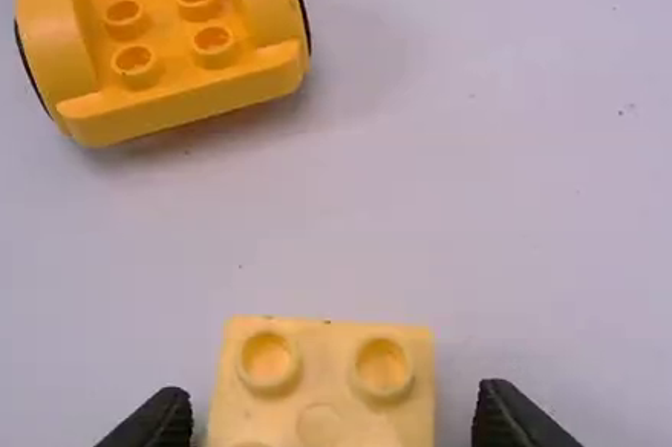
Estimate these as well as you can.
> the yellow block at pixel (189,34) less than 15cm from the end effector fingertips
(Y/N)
Y.
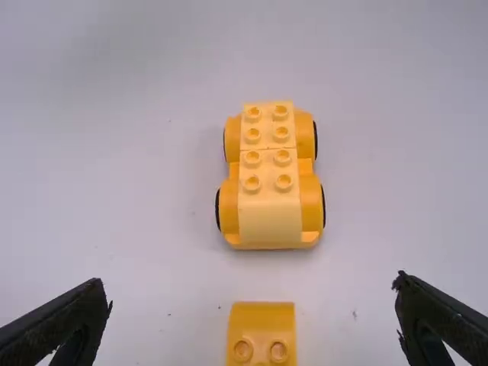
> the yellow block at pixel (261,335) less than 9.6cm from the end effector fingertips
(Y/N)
Y.
